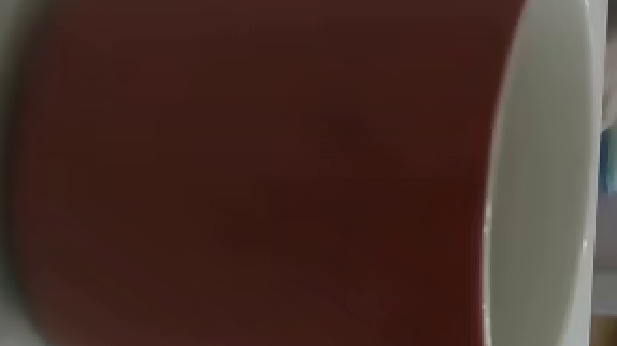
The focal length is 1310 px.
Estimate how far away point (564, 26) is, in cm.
23.2
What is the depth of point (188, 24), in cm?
20.5
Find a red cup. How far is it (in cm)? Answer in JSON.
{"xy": [280, 173], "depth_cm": 19.6}
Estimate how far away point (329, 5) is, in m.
0.20
